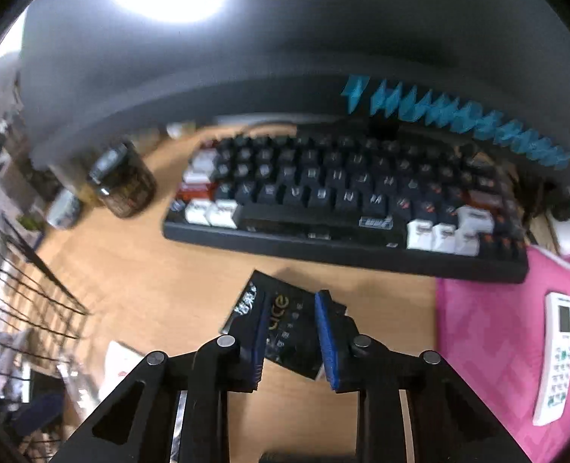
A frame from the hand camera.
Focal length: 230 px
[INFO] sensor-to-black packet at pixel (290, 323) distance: 118 millimetres
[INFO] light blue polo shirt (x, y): not visible
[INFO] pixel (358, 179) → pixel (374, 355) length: 115 millimetres
